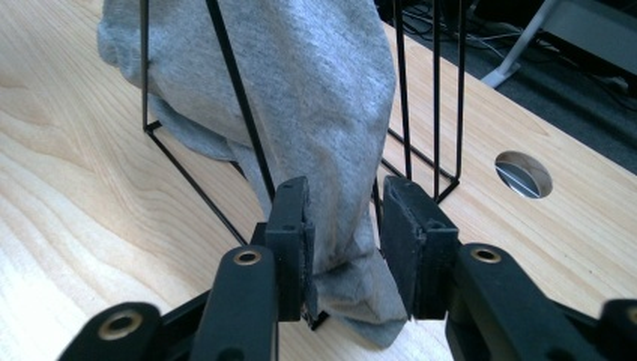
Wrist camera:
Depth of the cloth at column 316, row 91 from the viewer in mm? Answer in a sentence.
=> It's 140 mm away.
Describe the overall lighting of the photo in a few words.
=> Fairly bright, with glare at left
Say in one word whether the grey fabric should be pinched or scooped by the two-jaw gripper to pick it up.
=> Pinched
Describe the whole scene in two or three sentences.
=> A black gripper reaches toward a piece of grey fabric hanging in and around a black wire frame on a light wooden table. The table has a round hole in its surface on the right. Beyond the table edge, a dark floor with some cables and a grey metal leg can be seen.
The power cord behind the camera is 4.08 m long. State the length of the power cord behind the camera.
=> The power cord is 4.08 m long.
